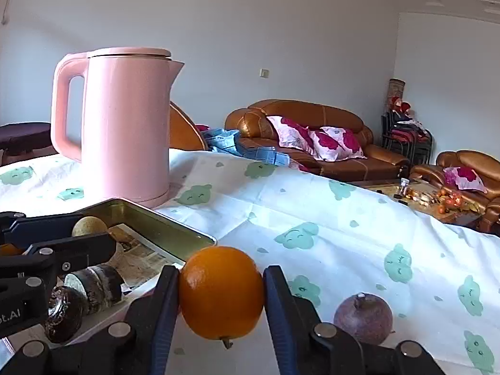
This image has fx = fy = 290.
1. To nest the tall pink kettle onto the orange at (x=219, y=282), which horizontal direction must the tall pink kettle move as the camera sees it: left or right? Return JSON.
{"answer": "right"}
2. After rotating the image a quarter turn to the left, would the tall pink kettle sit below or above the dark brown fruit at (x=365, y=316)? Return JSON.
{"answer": "below"}
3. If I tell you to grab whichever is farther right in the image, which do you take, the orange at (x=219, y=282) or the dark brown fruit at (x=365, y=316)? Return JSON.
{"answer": "the dark brown fruit"}
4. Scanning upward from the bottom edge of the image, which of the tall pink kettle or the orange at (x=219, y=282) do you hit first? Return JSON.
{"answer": "the orange"}
